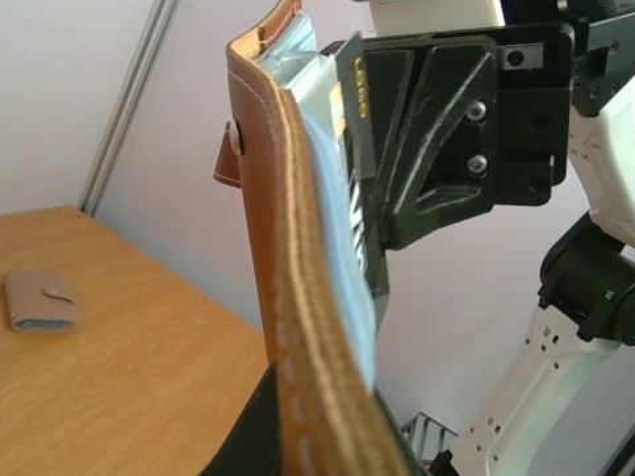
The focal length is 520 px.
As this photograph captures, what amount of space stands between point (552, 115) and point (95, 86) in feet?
2.79

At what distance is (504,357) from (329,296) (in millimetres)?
835

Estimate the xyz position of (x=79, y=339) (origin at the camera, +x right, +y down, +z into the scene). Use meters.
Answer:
(-0.304, 0.130, 0.661)

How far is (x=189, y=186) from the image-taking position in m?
0.94

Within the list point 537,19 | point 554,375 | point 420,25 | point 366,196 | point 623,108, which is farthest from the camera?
point 554,375

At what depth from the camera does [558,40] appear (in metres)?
0.18

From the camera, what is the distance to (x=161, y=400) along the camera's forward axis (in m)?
0.64

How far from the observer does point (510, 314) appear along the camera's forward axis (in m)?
0.82

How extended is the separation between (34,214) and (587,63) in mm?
879

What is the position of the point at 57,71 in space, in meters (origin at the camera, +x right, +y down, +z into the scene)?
(-0.405, -0.259, 0.776)

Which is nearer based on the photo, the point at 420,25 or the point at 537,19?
the point at 420,25

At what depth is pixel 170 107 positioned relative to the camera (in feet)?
3.03

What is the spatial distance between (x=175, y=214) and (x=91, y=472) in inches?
20.70

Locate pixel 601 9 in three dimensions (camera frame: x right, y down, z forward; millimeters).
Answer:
(145, -116, 254)

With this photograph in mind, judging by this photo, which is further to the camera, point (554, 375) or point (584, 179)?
point (554, 375)

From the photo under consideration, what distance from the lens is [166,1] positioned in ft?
2.87

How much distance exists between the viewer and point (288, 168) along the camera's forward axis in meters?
0.08

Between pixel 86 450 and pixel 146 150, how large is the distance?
22.72 inches

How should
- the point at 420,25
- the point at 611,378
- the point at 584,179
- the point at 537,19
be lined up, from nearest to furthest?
1. the point at 420,25
2. the point at 537,19
3. the point at 584,179
4. the point at 611,378

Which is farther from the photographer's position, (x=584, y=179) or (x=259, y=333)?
(x=259, y=333)

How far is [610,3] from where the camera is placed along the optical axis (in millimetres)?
256

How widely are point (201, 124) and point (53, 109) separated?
241mm

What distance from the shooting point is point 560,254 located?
0.47m
